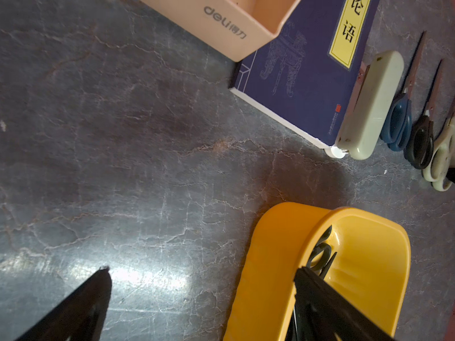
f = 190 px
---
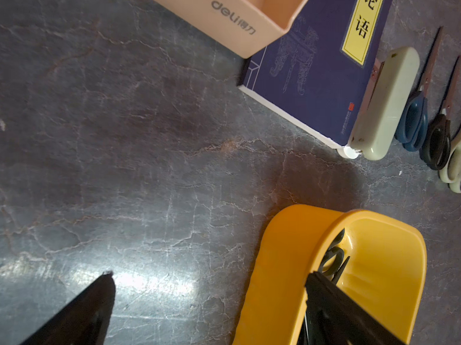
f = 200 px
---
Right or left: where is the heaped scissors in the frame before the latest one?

right

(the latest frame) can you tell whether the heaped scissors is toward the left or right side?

right

